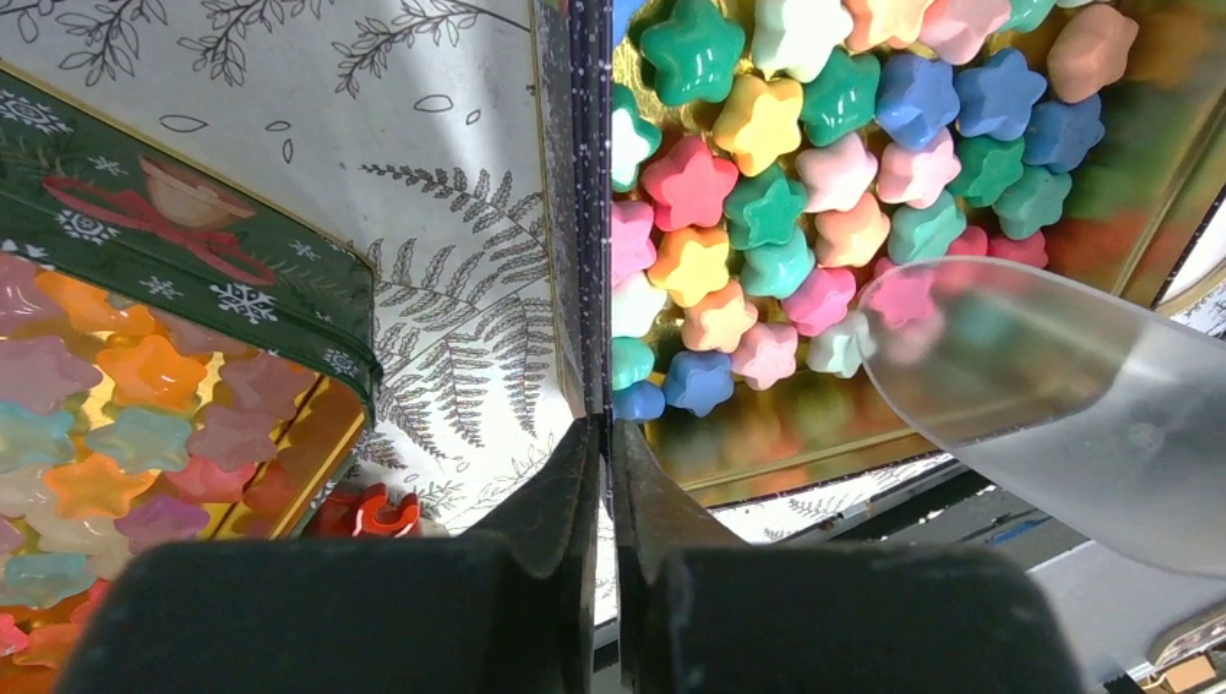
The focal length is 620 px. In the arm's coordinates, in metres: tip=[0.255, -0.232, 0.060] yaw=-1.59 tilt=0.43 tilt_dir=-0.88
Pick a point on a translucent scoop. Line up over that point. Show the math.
Translucent scoop: pixel (1044, 379)
Where the gripper would land: (555, 328)
Error right in the picture ≈ 0.108 m
Error up in the picture ≈ 0.007 m, after correcting for the viewing angle (in raw pixels, the point is below the landing spot)
Picture right, in the arm's axes = (cos(yaw), sin(yaw)) = (cos(-1.59), sin(-1.59)) = (-0.019, -1.000)
Picture up, in the arm's axes = (-sin(yaw), cos(yaw)) = (1.000, -0.019)
Move = error right × picture right + error up × picture up = 0.108 × (-0.019, -1.000) + 0.007 × (1.000, -0.019) = (0.005, -0.108) m
New position = tip + move = (0.255, -0.232) + (0.005, -0.108) = (0.260, -0.340) m
Distance to move = √(0.005² + (-0.108)²) = 0.108 m
Already lined up (within 0.02 m)? 0.108 ≥ 0.02, so no
